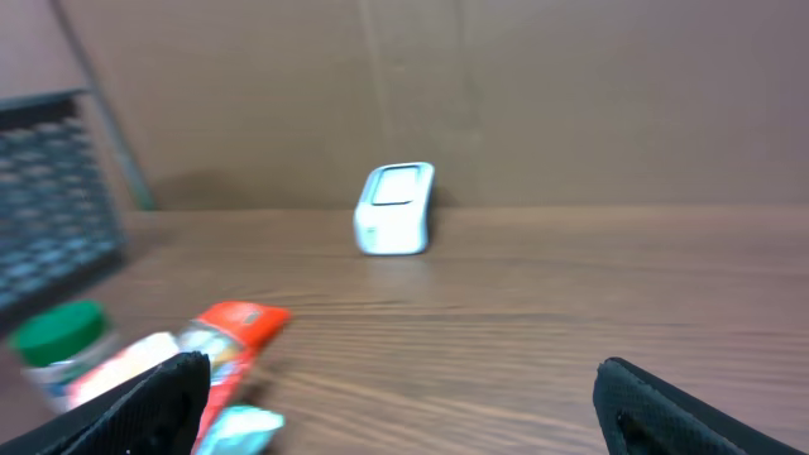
how far r the fingers from the green-lidded jar
In centimetres, please.
Answer: About 39.0 cm straight-line.
